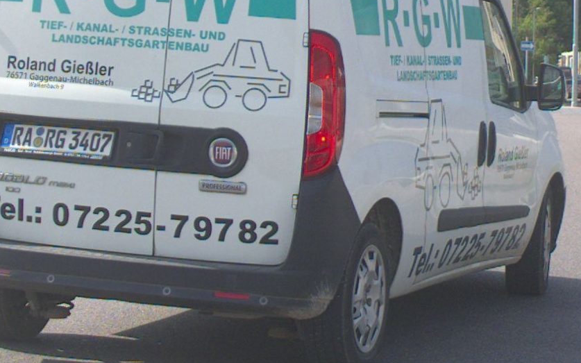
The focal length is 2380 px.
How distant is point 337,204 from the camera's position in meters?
9.10

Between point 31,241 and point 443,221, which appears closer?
point 31,241

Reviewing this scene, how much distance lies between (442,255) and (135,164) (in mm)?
1808

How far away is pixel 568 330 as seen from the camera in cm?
1148

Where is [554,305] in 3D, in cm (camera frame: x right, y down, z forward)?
(139, 65, 1251)

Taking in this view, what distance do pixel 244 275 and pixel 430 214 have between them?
4.26 feet

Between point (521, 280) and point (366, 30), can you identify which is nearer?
point (366, 30)

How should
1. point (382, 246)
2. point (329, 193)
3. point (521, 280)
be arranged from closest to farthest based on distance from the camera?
point (329, 193) < point (382, 246) < point (521, 280)

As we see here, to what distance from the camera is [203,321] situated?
8.99 metres

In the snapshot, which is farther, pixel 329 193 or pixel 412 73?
pixel 412 73

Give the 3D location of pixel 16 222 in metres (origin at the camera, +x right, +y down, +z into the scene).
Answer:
(-1.08, 0.16, 9.36)

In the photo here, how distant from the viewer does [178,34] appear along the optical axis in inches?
358

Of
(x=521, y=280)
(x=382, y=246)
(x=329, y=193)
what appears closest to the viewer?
(x=329, y=193)

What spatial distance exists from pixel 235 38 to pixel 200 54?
154 mm

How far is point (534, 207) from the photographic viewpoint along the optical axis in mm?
11723

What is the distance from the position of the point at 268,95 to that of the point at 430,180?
51.9 inches

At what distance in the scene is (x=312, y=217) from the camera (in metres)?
9.09

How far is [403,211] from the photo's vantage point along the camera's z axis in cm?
981

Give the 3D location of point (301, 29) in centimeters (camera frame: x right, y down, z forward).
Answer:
(4, -57, 900)

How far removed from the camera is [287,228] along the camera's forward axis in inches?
355

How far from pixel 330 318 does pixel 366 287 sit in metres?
0.40

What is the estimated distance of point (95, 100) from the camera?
9.22 metres

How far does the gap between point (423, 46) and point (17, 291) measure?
6.75ft
